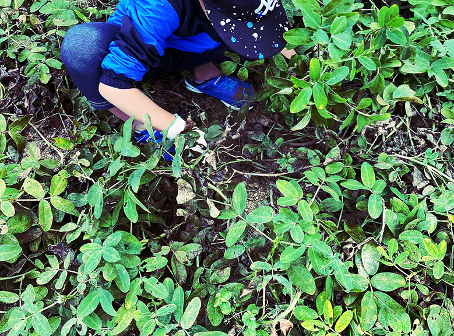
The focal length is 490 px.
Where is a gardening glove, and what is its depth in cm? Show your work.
Position in the image: (182, 129)
Edge pixels: (172, 123), (206, 147)
Size in pixels = √((206 - 172)² + (147 - 123)²) = 42 px
Real size ≈ 10.5 cm
Distance from the camera = focal length · real size / size in pixels = 490 · 10.5 / 42 = 122.5 cm
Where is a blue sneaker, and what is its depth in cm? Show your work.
Position in the image: (224, 90)
Edge pixels: (185, 81), (250, 95)
Size in pixels = √((250 - 185)² + (95 - 81)²) = 66 px
Real size ≈ 19.1 cm
Distance from the camera = focal length · real size / size in pixels = 490 · 19.1 / 66 = 141.8 cm
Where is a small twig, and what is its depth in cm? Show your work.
Position in the image: (261, 174)
Edge pixels: (233, 170), (289, 173)
Size in pixels = √((289 - 233)² + (173 - 170)²) = 56 px
Real size ≈ 13.4 cm
Distance from the camera = focal length · real size / size in pixels = 490 · 13.4 / 56 = 117.2 cm
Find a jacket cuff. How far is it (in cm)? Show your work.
Position in the image: (116, 79)
Edge pixels: (101, 74), (133, 85)
Size in pixels = √((133 - 101)² + (85 - 74)²) = 34 px
Real size ≈ 8.0 cm
Distance from the camera = focal length · real size / size in pixels = 490 · 8.0 / 34 = 115.3 cm
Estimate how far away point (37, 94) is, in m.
1.336
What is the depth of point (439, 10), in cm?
114.0
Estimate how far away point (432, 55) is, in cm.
110.3
